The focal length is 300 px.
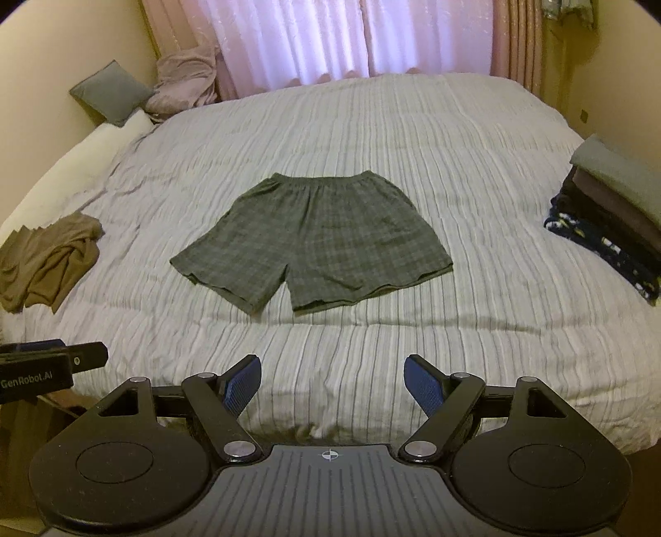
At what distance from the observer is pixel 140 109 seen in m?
1.362

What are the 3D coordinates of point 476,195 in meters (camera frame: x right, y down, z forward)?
(0.338, -0.216, 0.601)

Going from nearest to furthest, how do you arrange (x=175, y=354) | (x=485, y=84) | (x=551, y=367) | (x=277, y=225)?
(x=551, y=367), (x=175, y=354), (x=277, y=225), (x=485, y=84)

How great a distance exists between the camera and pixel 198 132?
1.142m

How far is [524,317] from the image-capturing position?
1.358 ft

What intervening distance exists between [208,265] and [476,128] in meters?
0.863

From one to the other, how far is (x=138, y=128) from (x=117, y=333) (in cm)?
148.8

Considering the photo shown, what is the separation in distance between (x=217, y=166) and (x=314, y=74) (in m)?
1.345

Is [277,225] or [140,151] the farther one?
[140,151]

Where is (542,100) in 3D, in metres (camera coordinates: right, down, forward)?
(1.574, -1.389, 1.469)

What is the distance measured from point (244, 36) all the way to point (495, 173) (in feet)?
6.302

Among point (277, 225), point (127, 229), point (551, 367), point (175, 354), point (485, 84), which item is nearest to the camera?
point (551, 367)

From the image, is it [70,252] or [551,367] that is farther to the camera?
[70,252]

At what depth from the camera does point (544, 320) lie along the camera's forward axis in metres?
0.402

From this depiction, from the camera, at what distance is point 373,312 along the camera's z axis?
0.480 meters

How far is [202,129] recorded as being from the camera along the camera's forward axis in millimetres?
1159

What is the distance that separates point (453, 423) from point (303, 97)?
4.580 feet

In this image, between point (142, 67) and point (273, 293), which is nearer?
point (273, 293)

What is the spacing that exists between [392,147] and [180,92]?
5.041 feet

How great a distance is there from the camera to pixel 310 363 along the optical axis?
433 mm

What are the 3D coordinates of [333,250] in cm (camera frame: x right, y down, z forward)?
(1.6, -7.7, 55.0)

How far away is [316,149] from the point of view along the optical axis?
82.5 centimetres

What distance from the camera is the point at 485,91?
3.149 feet
